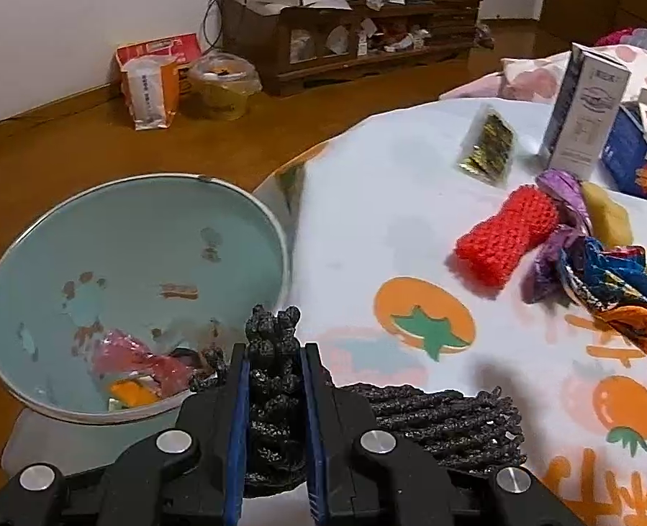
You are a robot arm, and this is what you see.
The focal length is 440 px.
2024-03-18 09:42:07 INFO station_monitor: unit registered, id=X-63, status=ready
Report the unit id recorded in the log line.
The recorded unit id is X-63.
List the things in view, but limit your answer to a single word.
Assortment
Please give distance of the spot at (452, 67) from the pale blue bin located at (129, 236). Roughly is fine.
244cm
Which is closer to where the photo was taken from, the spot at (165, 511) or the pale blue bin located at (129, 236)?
the spot at (165, 511)
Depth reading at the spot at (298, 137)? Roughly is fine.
159cm
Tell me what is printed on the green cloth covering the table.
The table cover is white rather than green, and it is printed with orange fruit and lettering.
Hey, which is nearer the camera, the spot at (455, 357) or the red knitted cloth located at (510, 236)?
the spot at (455, 357)
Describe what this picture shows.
A black gripper holds a dark knitted item beside a pale blue-green basin and a table with a white fruit-patterned cover, on which lie a red knitted item, colorful wrappers and boxes.
